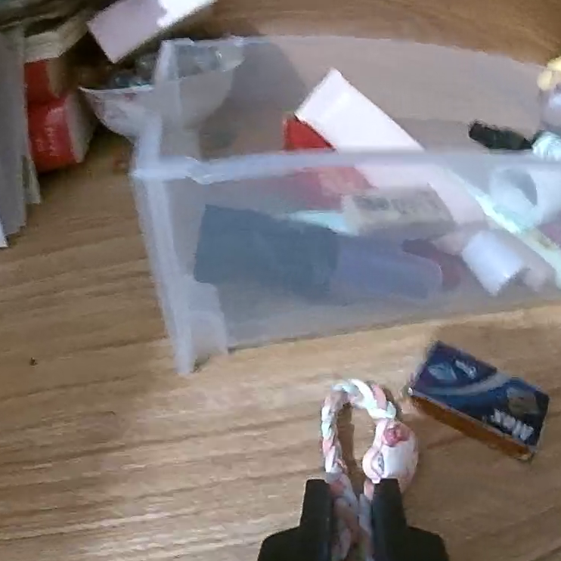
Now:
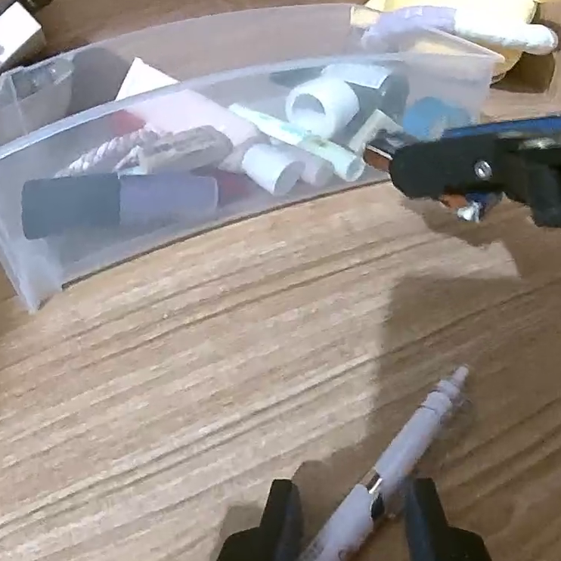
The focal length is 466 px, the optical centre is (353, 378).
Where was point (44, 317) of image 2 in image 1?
[203, 386]
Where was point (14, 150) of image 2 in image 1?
[223, 178]
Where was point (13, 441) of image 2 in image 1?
[159, 557]
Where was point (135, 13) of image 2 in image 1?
[313, 12]
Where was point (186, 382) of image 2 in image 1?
hidden
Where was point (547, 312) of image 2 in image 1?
out of view
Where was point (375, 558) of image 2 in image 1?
out of view
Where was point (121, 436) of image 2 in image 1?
out of view
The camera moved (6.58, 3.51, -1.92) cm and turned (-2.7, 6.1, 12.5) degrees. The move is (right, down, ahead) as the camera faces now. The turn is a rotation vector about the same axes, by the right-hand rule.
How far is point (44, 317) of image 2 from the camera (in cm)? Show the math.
Match in image 1: (203, 386)
Lens distortion: too large to triangulate
Depth ≈ 16.8 cm
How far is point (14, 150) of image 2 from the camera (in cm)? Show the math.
Match in image 1: (223, 178)
Lens distortion: too large to triangulate
Depth ≈ 11.5 cm
